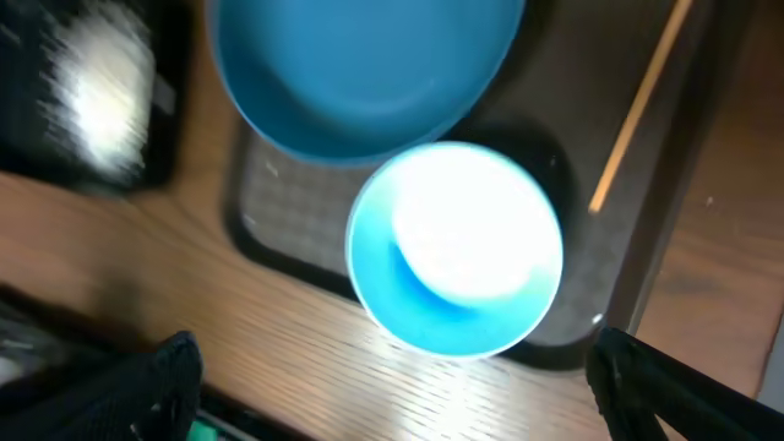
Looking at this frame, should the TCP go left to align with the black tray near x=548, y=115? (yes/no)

no

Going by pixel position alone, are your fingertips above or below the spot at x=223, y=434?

In the photo, the fingertips are above the spot at x=223, y=434.

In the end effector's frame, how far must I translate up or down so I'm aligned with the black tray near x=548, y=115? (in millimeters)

It's 27 millimeters up.

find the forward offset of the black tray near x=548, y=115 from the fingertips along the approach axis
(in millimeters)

177 millimeters from the fingertips.

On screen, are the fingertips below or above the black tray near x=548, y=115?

The fingertips appear below the black tray near x=548, y=115 in the photo.

